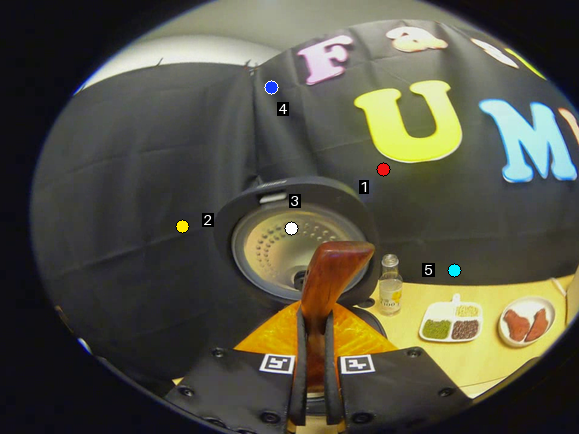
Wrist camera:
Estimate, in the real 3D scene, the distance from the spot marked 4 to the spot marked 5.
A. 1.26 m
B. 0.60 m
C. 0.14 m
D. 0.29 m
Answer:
A
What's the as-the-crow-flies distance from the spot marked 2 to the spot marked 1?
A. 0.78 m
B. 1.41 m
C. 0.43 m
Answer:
A
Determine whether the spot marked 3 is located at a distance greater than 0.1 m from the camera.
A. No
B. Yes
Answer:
B
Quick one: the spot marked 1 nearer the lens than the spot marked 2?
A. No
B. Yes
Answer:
B
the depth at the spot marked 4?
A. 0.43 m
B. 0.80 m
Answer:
B
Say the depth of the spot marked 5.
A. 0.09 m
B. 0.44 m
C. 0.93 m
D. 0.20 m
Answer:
B
